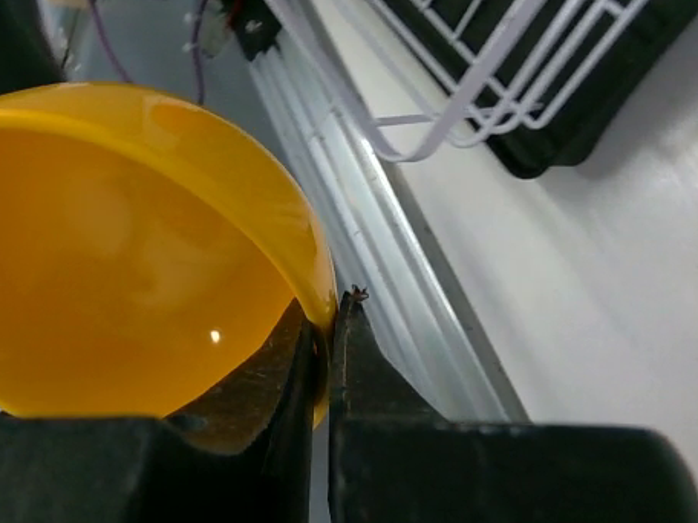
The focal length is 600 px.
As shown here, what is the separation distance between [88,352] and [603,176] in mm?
267

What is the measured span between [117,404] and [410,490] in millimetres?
167

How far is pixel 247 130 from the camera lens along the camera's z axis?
587mm

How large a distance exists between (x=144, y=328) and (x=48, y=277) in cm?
3.1

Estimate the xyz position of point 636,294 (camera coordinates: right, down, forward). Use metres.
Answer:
(0.151, 0.017, 0.315)

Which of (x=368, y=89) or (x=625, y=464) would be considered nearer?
(x=625, y=464)

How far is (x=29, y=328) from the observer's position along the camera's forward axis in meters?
0.17

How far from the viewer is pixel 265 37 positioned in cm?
53.7

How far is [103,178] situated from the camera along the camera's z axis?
16.7cm

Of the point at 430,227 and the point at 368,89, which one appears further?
the point at 368,89

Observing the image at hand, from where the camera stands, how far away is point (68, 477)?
0.106 ft

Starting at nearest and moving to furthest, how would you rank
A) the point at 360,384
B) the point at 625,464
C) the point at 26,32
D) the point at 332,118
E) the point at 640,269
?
the point at 625,464 → the point at 360,384 → the point at 26,32 → the point at 640,269 → the point at 332,118

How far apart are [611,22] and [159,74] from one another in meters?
0.60

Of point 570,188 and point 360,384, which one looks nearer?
point 360,384

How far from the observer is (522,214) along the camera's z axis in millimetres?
362

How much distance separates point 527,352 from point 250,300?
23.9 cm

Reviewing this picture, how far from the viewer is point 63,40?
1026mm

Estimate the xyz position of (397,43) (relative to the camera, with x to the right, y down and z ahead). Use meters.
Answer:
(0.034, -0.154, 0.419)

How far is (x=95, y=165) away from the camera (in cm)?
16.4

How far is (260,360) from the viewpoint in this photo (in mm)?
101

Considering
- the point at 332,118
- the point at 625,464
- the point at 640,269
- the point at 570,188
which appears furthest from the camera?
the point at 332,118

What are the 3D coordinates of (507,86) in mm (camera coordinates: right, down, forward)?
(80, -89, 300)

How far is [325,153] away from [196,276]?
32.8 centimetres
